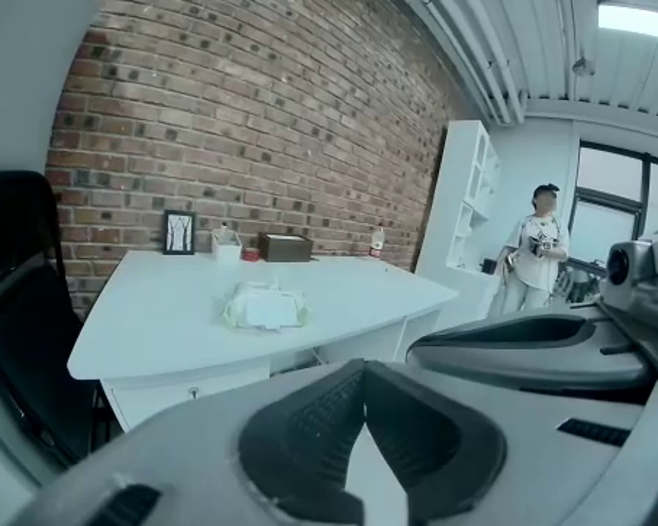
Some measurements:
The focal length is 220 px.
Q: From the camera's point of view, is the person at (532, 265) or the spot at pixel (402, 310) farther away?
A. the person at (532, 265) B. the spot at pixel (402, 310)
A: A
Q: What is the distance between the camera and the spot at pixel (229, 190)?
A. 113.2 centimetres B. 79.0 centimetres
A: B
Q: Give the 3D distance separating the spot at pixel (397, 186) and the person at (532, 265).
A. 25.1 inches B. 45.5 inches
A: B
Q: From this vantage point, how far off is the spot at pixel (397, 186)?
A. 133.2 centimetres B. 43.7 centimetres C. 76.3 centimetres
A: A
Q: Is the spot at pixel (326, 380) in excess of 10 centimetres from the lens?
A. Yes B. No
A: B
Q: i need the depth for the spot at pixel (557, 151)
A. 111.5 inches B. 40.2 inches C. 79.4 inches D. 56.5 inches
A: D
